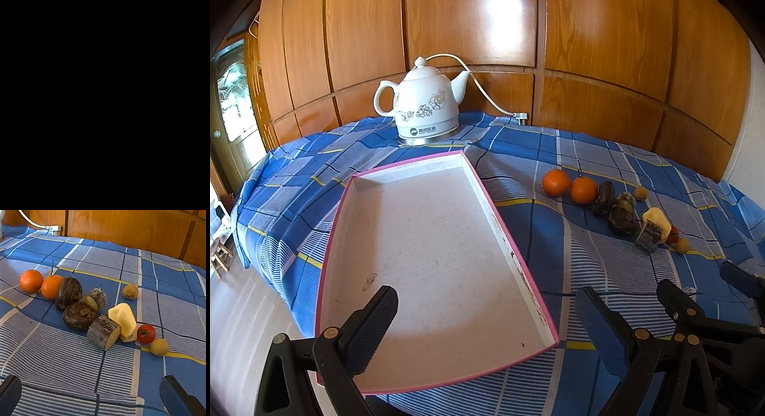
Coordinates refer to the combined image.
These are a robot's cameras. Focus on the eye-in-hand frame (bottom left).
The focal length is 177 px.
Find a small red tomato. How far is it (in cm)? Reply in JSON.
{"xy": [146, 333], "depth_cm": 21.9}
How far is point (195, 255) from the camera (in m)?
0.479
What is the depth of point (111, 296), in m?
0.304
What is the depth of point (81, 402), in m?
0.142
